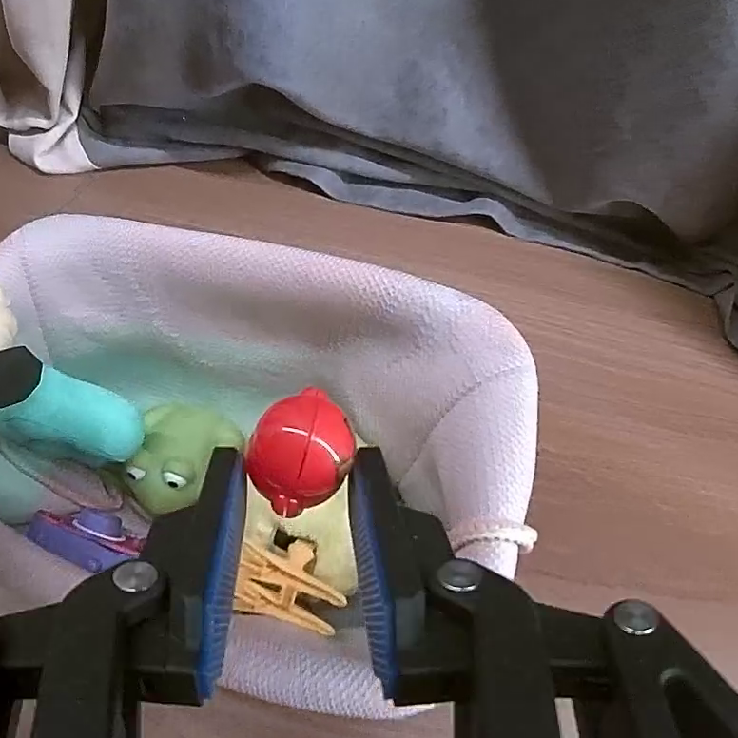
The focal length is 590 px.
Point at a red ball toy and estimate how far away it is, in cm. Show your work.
Location: (299, 455)
Edge pixels: (255, 487), (343, 416)
Size in pixels = sqrt((343 - 255)**2 + (487 - 416)**2) = 113 px
True size ~ 2.3 cm
Depth = focal length * true size / size in pixels = 590 * 2.3 / 113 = 12.0 cm
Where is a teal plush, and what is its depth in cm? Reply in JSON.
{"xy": [71, 420], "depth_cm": 20.5}
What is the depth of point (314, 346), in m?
0.245
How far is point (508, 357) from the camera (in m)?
0.193
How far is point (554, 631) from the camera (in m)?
0.066
